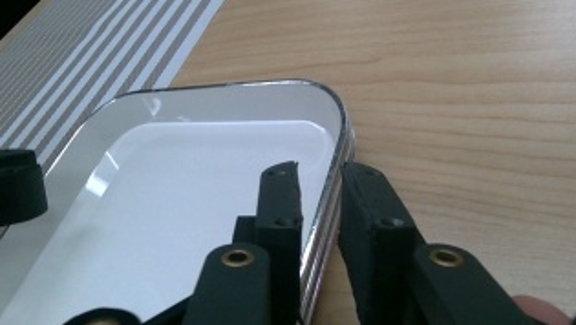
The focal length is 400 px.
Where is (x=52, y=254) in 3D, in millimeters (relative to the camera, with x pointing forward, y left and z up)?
(199, 120, -47)

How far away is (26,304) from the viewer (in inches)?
7.24

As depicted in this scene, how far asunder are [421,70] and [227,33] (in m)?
0.144

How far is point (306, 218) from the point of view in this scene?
16.0cm

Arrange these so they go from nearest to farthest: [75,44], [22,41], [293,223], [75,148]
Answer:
1. [293,223]
2. [75,148]
3. [75,44]
4. [22,41]

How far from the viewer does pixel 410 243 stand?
0.239 ft

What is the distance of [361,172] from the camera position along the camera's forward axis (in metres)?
0.096

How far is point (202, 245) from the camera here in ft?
0.558

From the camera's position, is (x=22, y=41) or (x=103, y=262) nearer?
(x=103, y=262)

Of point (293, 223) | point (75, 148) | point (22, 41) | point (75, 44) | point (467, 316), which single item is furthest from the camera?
point (22, 41)

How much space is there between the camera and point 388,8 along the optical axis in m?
0.226

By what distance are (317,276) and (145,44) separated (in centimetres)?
25.7

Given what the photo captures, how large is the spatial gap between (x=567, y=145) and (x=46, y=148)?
11.73 inches

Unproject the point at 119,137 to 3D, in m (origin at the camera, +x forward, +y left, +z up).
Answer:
(0.229, 0.097, 0.014)

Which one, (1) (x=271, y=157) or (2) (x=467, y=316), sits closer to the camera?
(2) (x=467, y=316)

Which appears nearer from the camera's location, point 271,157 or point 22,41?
point 271,157

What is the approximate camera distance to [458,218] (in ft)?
0.458

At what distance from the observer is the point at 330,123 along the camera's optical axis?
17.4cm

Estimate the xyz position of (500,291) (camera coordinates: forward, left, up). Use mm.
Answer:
(61, -33, -20)

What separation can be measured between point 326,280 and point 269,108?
3.33 inches

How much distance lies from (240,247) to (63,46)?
38.7 centimetres

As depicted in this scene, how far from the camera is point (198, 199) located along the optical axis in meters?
0.186
